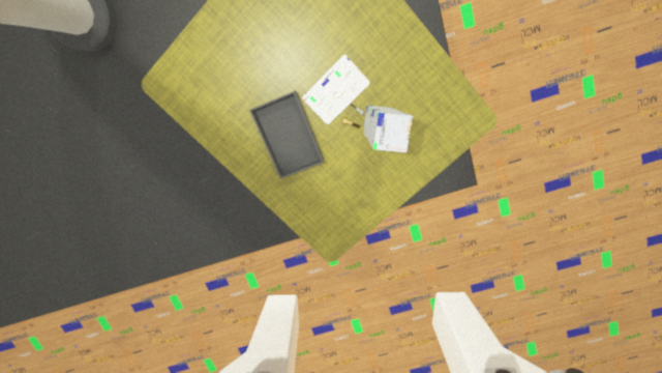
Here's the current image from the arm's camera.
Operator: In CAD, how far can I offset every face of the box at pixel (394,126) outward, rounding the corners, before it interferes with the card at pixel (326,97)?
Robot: Approx. 2.0cm.
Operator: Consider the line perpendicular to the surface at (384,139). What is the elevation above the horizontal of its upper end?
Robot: Approx. 90°.
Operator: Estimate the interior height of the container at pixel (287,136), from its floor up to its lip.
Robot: Approx. 2.1cm.
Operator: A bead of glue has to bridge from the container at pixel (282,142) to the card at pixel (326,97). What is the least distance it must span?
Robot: Approx. 0.5cm.
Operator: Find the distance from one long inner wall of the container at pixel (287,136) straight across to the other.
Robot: Approx. 6.5cm.
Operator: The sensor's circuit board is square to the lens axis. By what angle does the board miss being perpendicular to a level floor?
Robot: Approx. 73°.
